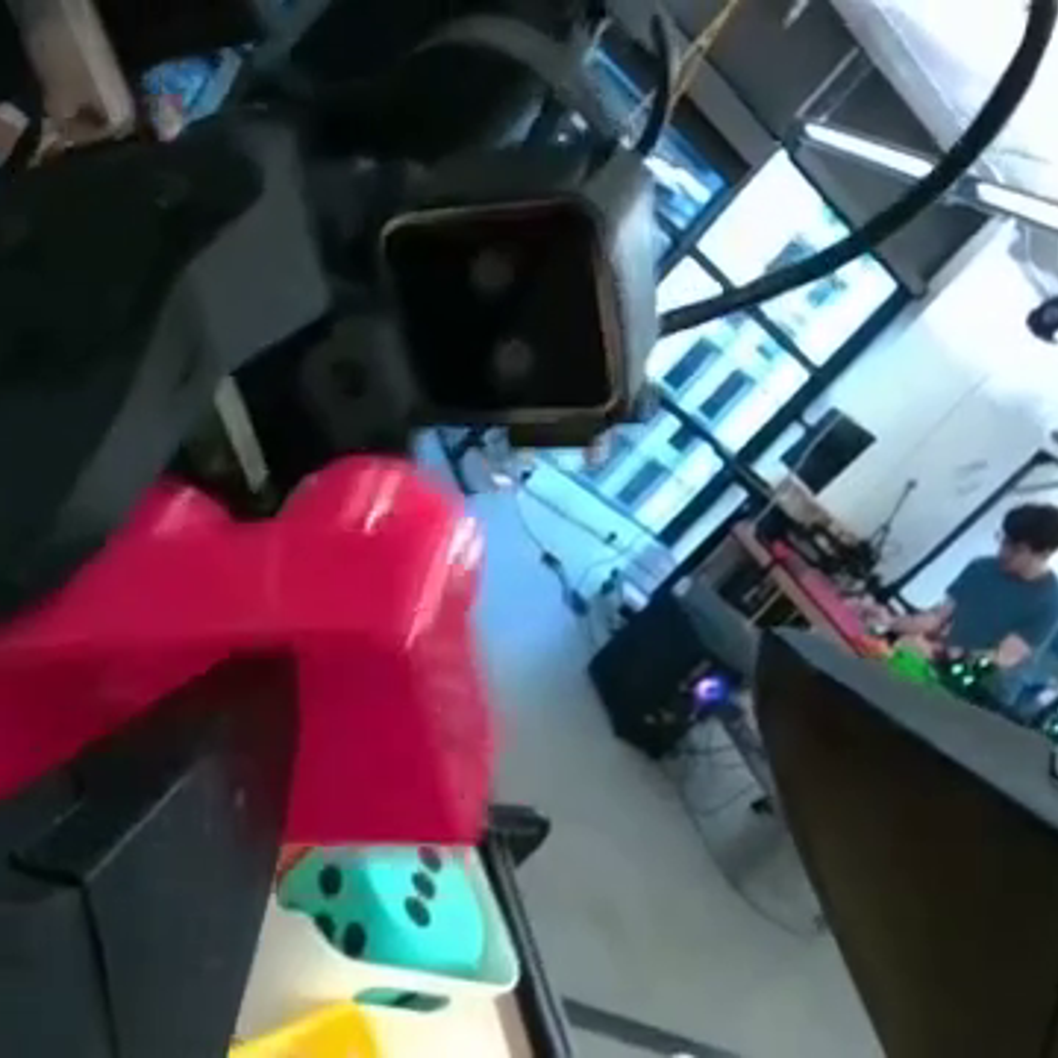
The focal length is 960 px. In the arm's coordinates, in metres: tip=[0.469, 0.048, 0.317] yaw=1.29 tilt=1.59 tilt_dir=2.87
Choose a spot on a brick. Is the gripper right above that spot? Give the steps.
Brick: at (362, 662)
Going straight down, the gripper lands: below the image
Gap right in the image ≈ -0.022 m
Gap up in the image ≈ -0.014 m (as if seen from straight overhead; perspective puts the point's pixel above the landing spot)
Image right, in the arm's axes = (cos(yaw), sin(yaw)) = (cos(1.29), sin(1.29)) = (0.277, 0.961)
Image up, in the arm's axes = (-sin(yaw), cos(yaw)) = (-0.961, 0.277)
Move = gap right · image right + gap up · image up = -0.022 · (0.277, 0.961) + (-0.014) · (-0.961, 0.277) = (0.007, -0.025) m
Goal = tip + move = (0.469, 0.048) + (0.007, -0.025) = (0.476, 0.023) m
Length of the move = √(0.007² + (-0.025)²) = 0.026 m
Lined up (within 0.02 m)? 0.026 ≥ 0.02, so no
